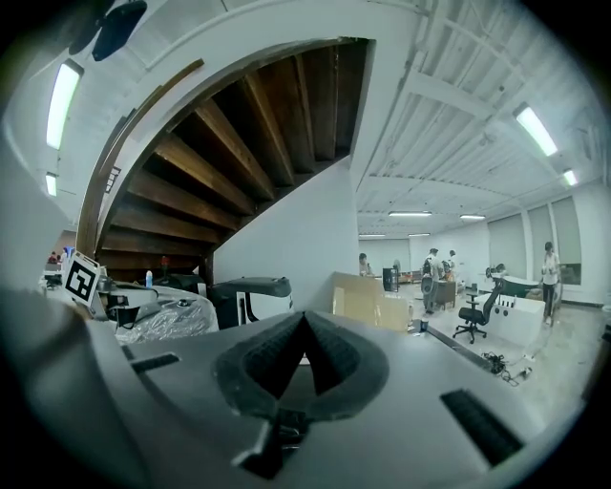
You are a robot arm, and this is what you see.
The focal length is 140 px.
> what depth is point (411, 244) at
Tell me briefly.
About 4.53 metres from the camera.
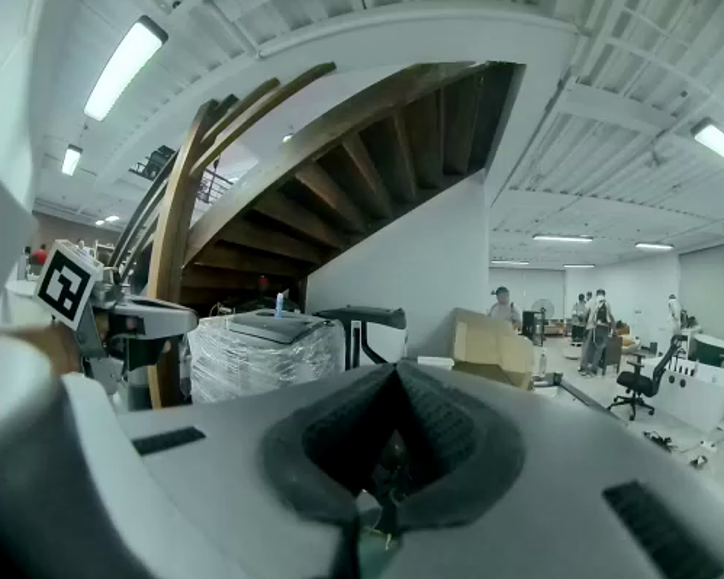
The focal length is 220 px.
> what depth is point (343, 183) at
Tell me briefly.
About 1.31 metres from the camera.
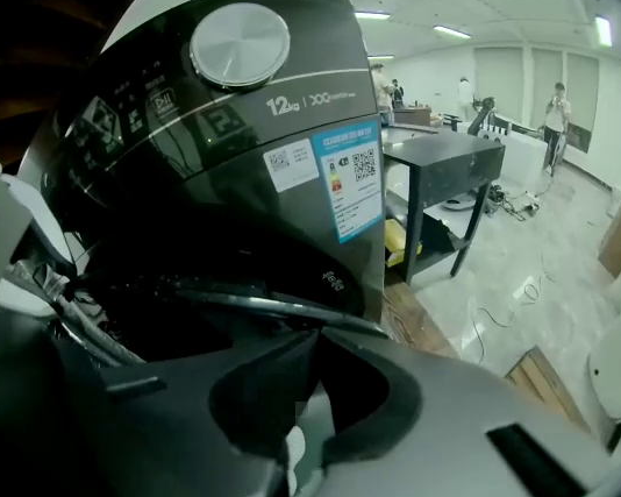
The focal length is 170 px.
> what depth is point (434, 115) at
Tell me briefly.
About 2.88 metres from the camera.
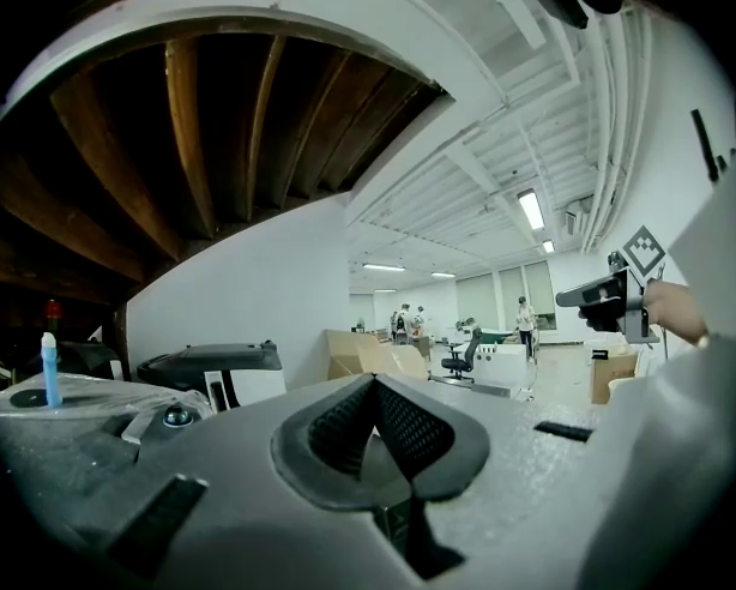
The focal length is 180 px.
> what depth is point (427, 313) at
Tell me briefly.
About 5.27 metres from the camera.
